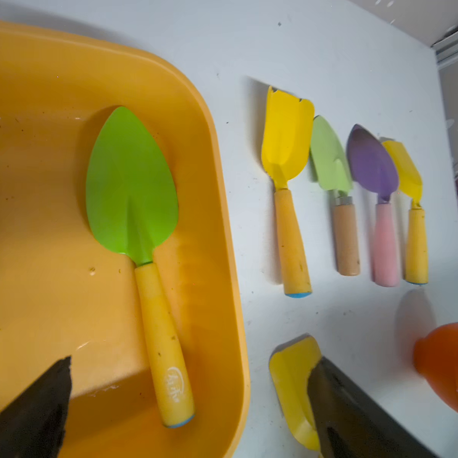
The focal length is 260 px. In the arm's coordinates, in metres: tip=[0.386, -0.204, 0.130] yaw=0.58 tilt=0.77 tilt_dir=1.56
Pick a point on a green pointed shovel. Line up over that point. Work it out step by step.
Green pointed shovel: pixel (130, 185)
Where the gripper would land: (123, 316)
Error right in the image ~ -0.002 m
Error up in the image ~ 0.091 m
Image right, in the arm's axes = (cos(yaw), sin(yaw)) = (cos(0.58), sin(0.58)) = (0.836, 0.548)
Image up, in the arm's axes = (-sin(yaw), cos(yaw)) = (-0.548, 0.836)
Move = error right * image right + error up * image up = -0.002 * (0.836, 0.548) + 0.091 * (-0.548, 0.836) = (-0.052, 0.075) m
Goal = tip + move = (0.386, -0.204) + (-0.052, 0.075) = (0.334, -0.129) m
Distance to move = sqrt((-0.052)**2 + 0.075**2) = 0.091 m
Already lined up (within 0.02 m)? 0.091 >= 0.02, so no
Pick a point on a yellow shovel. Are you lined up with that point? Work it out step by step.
Yellow shovel: pixel (287, 128)
Where the gripper would land: (123, 316)
Error right in the image ~ 0.162 m
Error up in the image ~ 0.171 m
Image right, in the arm's axes = (cos(yaw), sin(yaw)) = (cos(0.58), sin(0.58)) = (0.836, 0.548)
Image up, in the arm's axes = (-sin(yaw), cos(yaw)) = (-0.548, 0.836)
Move = error right * image right + error up * image up = 0.162 * (0.836, 0.548) + 0.171 * (-0.548, 0.836) = (0.042, 0.232) m
Goal = tip + move = (0.386, -0.204) + (0.042, 0.232) = (0.428, 0.028) m
Distance to move = sqrt(0.042**2 + 0.232**2) = 0.236 m
Lined up (within 0.02 m)? 0.236 >= 0.02, so no
